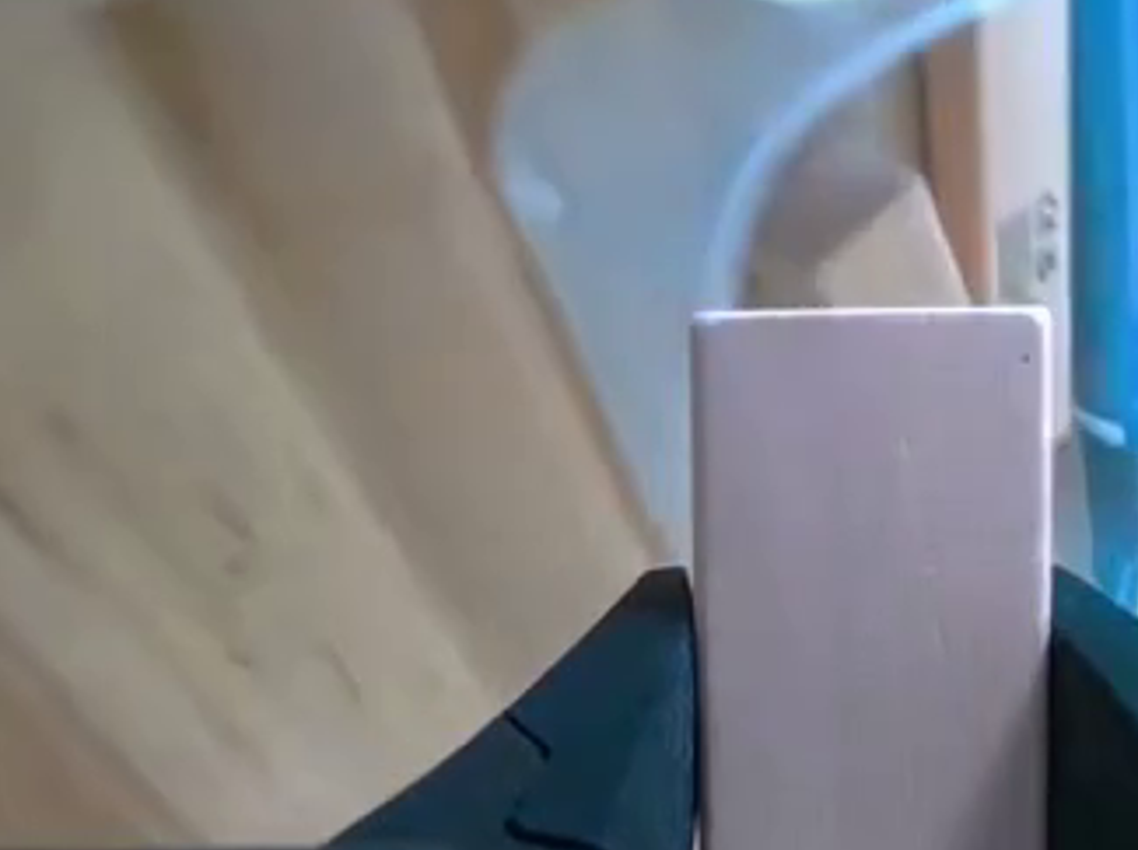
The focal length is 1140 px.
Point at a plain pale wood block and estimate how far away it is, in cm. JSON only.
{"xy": [866, 407], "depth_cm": 9.0}
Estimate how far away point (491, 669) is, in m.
0.248
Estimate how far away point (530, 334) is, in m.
0.219
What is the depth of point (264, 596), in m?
0.207
